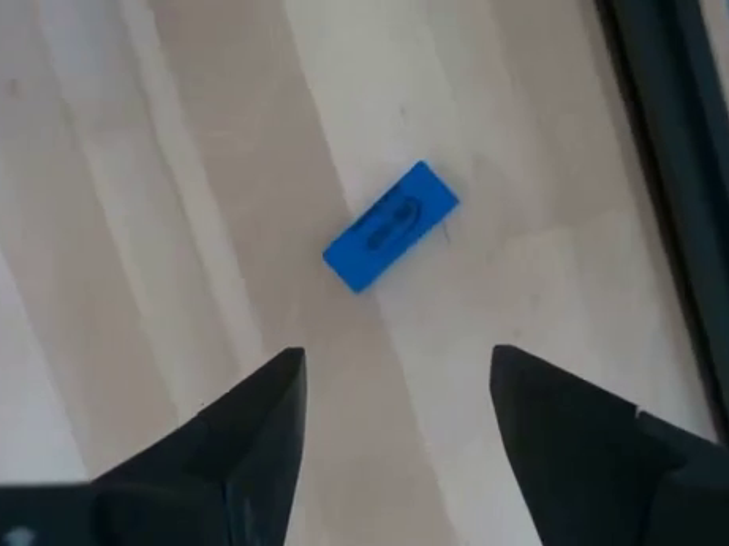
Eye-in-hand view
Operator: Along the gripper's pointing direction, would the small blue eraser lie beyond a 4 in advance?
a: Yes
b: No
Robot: b
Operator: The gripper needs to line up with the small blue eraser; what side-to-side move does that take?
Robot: right: 0.4 in
